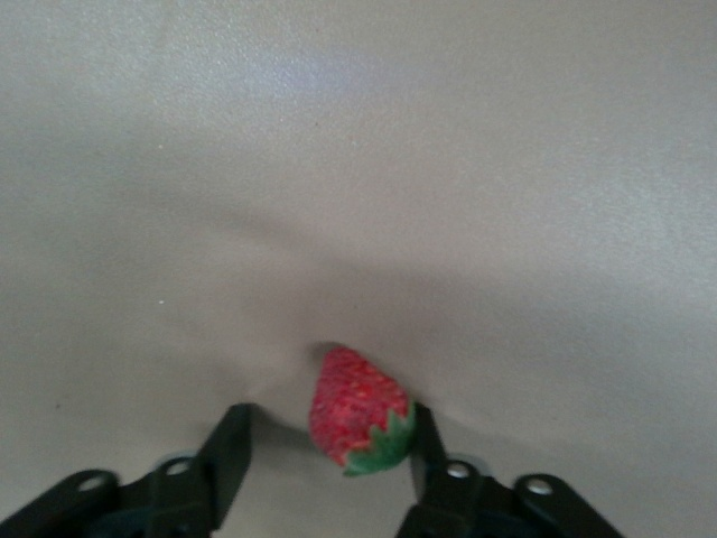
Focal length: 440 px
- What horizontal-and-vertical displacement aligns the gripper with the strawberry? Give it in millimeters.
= 11 to the right, 22 up
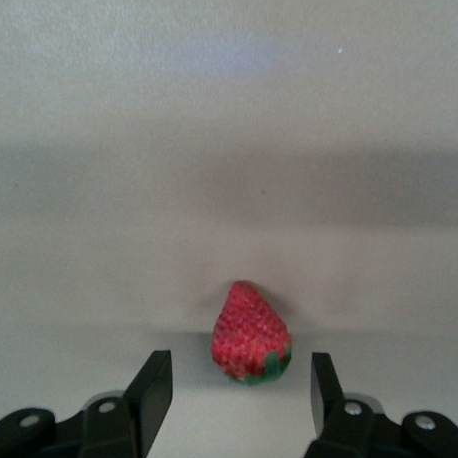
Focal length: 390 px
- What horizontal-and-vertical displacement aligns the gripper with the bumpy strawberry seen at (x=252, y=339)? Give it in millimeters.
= 4 to the right, 21 up
